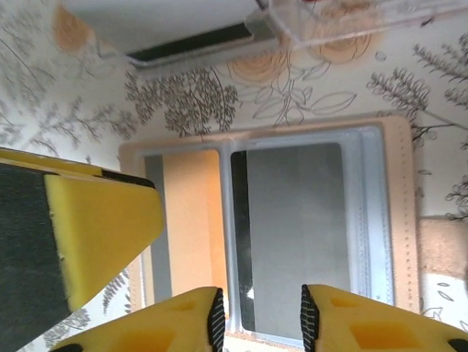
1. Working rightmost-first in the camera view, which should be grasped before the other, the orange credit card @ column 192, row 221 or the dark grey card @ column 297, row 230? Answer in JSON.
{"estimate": "the dark grey card"}
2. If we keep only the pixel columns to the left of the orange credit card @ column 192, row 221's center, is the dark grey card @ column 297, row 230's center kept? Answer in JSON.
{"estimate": "no"}
